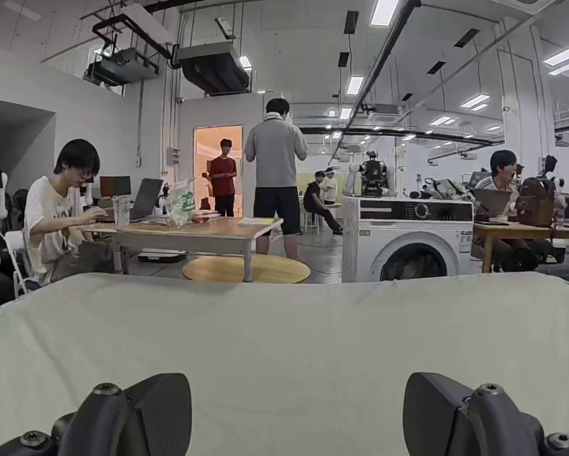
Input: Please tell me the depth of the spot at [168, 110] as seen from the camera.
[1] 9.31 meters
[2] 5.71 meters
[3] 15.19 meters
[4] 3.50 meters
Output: 2
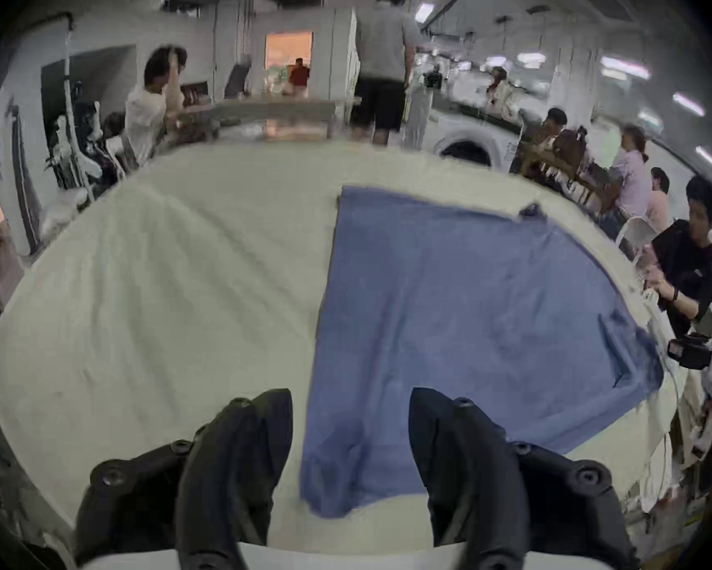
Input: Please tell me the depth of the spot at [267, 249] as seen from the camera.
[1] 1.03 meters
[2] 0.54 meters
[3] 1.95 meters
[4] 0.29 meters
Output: 4
